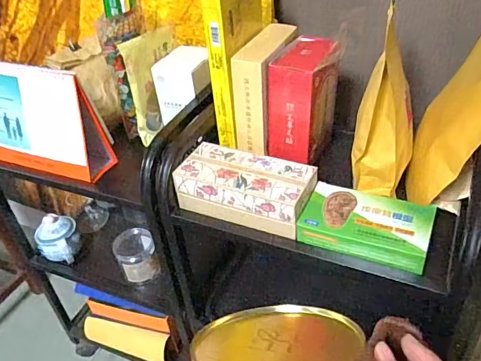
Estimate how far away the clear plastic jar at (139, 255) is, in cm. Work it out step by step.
Opposite edges: (127, 229), (144, 282)
Actual span ~ 12.2 cm
Apparent span = sqrt((144 - 127)**2 + (282 - 229)**2) = 56 px
Focal length ~ 440 px
Depth = focal length * actual span / apparent span = 440 * 12.2 / 56 = 95.9 cm
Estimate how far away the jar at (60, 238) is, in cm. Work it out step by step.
Opposite edges: (57, 214), (57, 262)
Actual span ~ 11.0 cm
Apparent span = 262 - 214 = 48 px
Depth = focal length * actual span / apparent span = 440 * 11.0 / 48 = 100.8 cm
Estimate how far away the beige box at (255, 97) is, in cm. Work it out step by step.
Opposite edges: (273, 23), (240, 150)
Actual span ~ 21.9 cm
Apparent span = sqrt((273 - 240)**2 + (150 - 23)**2) = 131 px
Depth = focal length * actual span / apparent span = 440 * 21.9 / 131 = 73.6 cm
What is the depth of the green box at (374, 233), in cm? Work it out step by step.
Opposite edges: (302, 212), (430, 241)
Actual span ~ 18.0 cm
Apparent span = sqrt((430 - 302)**2 + (241 - 212)**2) = 131 px
Depth = focal length * actual span / apparent span = 440 * 18.0 / 131 = 60.5 cm
